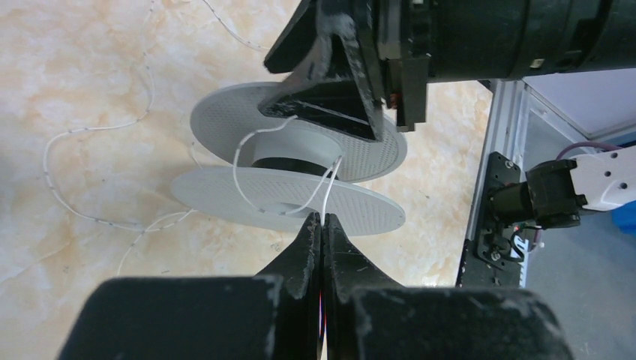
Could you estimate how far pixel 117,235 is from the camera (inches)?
12.4 in
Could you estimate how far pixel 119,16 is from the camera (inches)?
14.7 in
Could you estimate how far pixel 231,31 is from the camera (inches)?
16.9 in
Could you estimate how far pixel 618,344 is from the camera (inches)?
22.6 in
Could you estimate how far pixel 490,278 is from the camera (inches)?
19.5 in
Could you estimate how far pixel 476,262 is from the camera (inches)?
19.5 in
